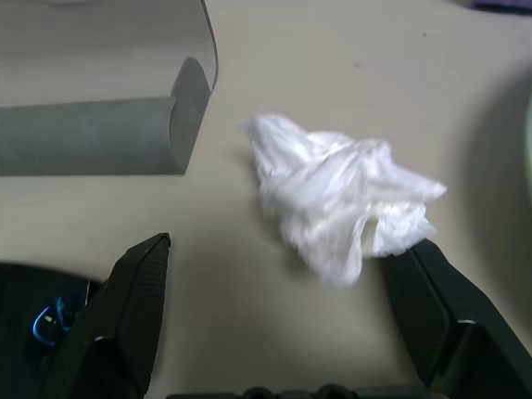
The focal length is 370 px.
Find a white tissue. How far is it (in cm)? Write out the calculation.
Pixel: (346, 206)
Edges: (261, 189), (435, 230)
Size in the image = √((435 - 261)² + (230 - 189)²) = 179 px
Actual size ≈ 6.0 cm
Depth = focal length × actual size / size in the image = 370 × 6.0 / 179 = 12.4 cm
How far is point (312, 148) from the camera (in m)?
0.12
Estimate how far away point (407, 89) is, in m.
0.17
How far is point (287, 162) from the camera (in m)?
0.13
